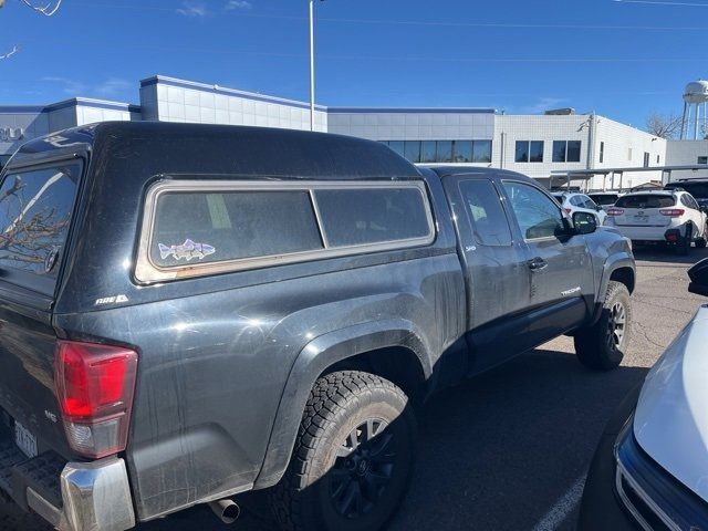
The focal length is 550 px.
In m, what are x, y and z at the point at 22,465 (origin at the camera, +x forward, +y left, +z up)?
(2.26, 1.36, -0.82)

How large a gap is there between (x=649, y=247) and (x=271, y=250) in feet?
52.0

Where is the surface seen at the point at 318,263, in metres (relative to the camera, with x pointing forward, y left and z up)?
(2.64, 0.17, 0.01)

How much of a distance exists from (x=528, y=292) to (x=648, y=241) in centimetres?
1221

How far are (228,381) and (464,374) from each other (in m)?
1.84

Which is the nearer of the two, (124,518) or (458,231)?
(124,518)

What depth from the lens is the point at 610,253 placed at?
17.0ft

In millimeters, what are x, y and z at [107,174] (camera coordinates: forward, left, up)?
(2154, 961, 356)

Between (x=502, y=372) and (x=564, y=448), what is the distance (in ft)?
5.37

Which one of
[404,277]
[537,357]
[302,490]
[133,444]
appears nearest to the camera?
[133,444]

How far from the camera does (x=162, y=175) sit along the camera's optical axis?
2.24m

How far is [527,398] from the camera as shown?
479 cm

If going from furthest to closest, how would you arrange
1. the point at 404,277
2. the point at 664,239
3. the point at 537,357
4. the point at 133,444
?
the point at 664,239
the point at 537,357
the point at 404,277
the point at 133,444

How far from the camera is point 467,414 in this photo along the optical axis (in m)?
4.48

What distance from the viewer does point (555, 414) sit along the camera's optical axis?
14.6 feet

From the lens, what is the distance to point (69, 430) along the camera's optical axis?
202 centimetres

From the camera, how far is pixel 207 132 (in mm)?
2504

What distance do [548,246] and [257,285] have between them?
2809mm

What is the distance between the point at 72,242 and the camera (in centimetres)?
210

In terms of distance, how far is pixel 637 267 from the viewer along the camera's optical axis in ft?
41.2

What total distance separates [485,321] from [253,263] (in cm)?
186

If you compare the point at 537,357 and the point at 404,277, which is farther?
the point at 537,357
